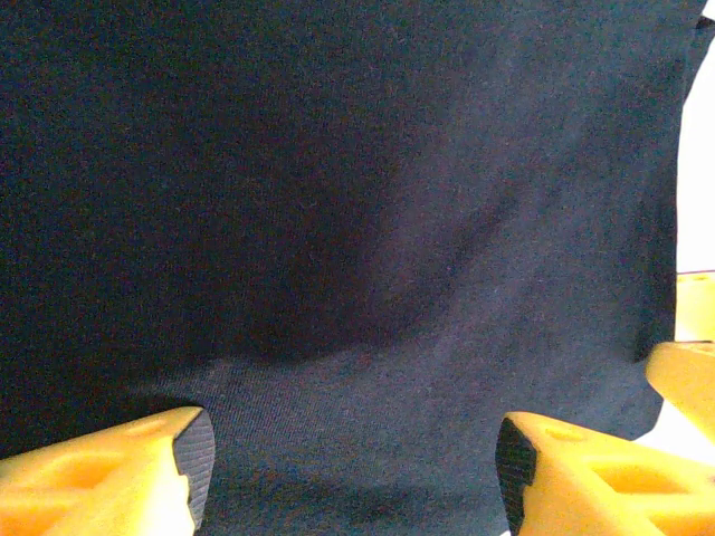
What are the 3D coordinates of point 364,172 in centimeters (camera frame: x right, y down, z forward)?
(0.3, -2.4, 10.5)

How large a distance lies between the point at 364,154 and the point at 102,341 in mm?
69

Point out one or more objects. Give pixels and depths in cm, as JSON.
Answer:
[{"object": "black cloth", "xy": [336, 223], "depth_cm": 10.4}]

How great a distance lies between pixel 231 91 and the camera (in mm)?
90

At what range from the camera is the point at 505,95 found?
12.7 centimetres

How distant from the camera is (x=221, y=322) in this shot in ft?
0.31

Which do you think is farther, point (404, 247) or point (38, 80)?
point (404, 247)

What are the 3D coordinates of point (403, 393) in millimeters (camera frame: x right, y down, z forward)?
(15, 34, 122)

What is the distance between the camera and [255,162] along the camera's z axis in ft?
0.31

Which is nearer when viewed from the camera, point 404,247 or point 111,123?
point 111,123

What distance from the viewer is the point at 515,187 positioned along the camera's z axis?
0.447 ft

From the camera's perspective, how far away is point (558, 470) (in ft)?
0.22

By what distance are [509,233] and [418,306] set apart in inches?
1.65

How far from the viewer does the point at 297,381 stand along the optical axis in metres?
0.10

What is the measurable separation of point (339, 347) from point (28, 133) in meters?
0.08

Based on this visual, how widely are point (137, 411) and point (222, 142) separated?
0.06m

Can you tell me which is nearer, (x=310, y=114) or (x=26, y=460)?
(x=26, y=460)

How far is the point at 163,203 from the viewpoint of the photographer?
0.287 feet
